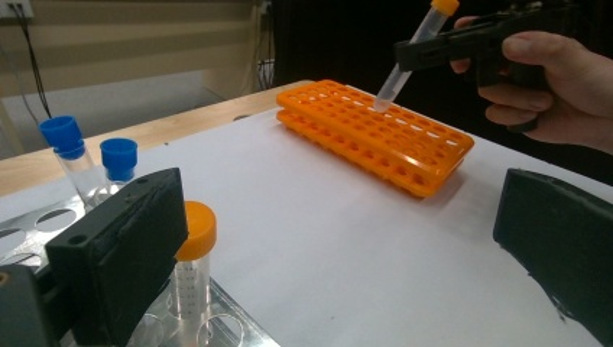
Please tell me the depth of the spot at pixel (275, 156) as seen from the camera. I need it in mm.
394 mm or so.
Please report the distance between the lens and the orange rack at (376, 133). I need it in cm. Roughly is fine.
Estimated at 38 cm.
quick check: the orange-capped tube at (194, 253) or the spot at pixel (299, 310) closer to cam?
Closer: the orange-capped tube at (194, 253)
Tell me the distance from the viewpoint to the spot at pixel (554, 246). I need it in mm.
About 74 mm.
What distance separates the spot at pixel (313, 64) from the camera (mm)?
Approximately 1469 mm.
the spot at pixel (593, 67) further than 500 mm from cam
No
